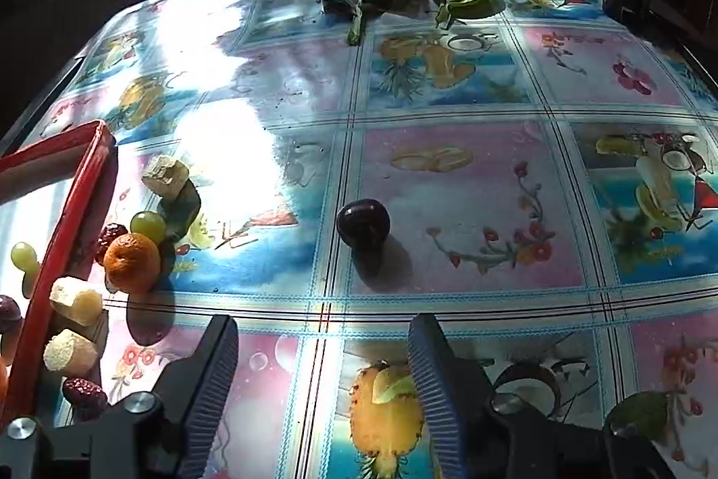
Please work out how wide the round dark purple plum at x=361, y=221 is. Don't use digits. Answer: three centimetres
Checking: how far is the orange at x=132, y=258 from my camera right now? Don't use digits. Answer: twenty-two centimetres
